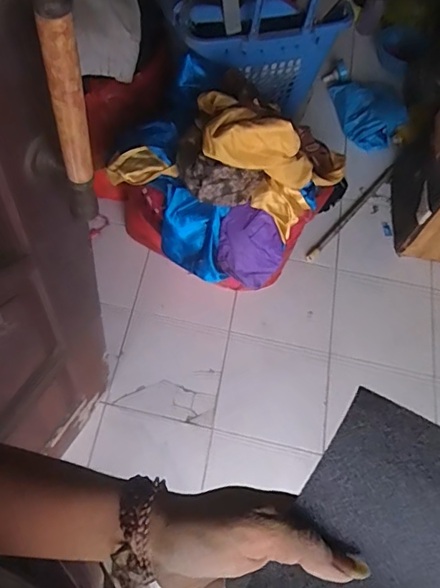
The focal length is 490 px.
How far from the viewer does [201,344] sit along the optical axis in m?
1.411

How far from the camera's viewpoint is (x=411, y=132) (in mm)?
1906

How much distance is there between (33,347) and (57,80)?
0.464 metres

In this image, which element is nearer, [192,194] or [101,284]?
[192,194]

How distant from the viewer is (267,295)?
152.5 centimetres

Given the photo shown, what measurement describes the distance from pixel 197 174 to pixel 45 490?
0.895 metres

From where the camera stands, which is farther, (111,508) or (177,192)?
(177,192)

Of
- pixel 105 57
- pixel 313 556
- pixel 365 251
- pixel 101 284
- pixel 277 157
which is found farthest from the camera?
pixel 365 251

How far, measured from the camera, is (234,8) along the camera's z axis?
3.923 feet

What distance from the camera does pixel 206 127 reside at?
3.520ft

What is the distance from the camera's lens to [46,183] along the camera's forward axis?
511mm

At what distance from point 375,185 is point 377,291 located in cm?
42.5

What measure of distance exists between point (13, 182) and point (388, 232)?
4.711 feet

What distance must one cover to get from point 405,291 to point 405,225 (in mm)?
207

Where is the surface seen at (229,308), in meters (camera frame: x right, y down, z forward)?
(0.021, 0.043, 1.480)

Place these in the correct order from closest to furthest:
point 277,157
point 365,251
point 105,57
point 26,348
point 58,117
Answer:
point 58,117, point 26,348, point 277,157, point 105,57, point 365,251

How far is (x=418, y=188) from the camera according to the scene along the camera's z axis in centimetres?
160.1

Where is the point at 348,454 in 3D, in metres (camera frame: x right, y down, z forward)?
(0.068, 0.087, 0.276)

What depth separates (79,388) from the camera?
106.0 cm

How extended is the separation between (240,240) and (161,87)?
0.518m

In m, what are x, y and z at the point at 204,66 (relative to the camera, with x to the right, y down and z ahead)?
(-0.045, -0.583, 1.279)

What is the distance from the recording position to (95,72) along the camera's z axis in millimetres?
1292

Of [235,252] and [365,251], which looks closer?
[235,252]
